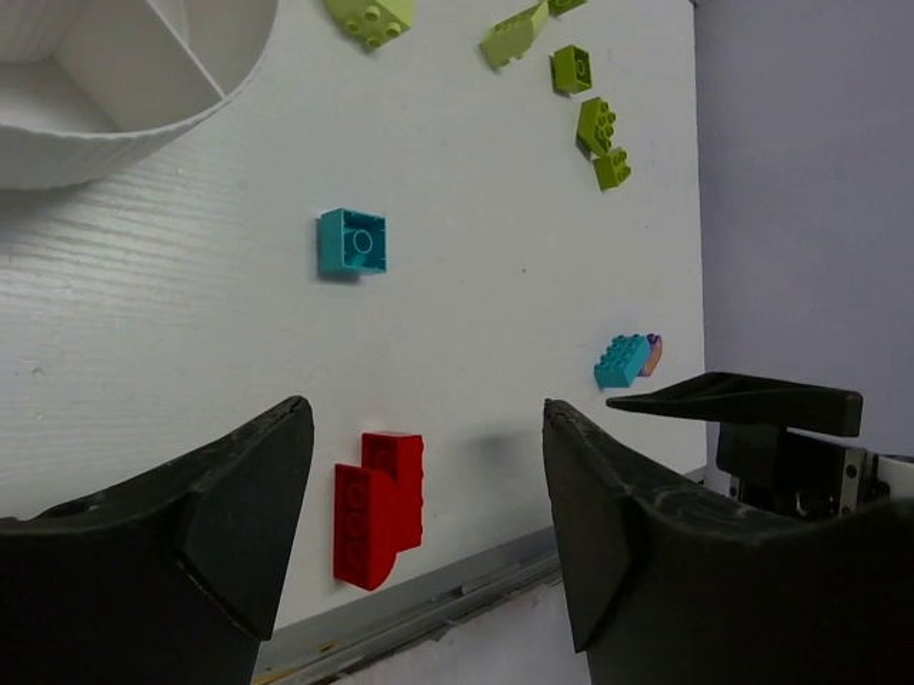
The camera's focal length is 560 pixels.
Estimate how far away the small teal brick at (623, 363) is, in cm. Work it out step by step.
Real span ~ 3.7 cm
Edge pixels: (606, 352), (638, 372)
Span in the image = sqrt((638 - 606)**2 + (372 - 352)**2) = 38 px
Distance = focal length * real span / span in the image = 560 * 3.7 / 38 = 54.5 cm
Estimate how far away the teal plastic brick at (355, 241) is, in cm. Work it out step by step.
Real span ~ 3.7 cm
Edge pixels: (319, 241), (384, 241)
Span in the image = 384 - 319 = 65 px
Distance = focal length * real span / span in the image = 560 * 3.7 / 65 = 31.9 cm
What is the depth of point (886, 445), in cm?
69.3
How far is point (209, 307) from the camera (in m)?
0.265
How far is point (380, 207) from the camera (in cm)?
34.7
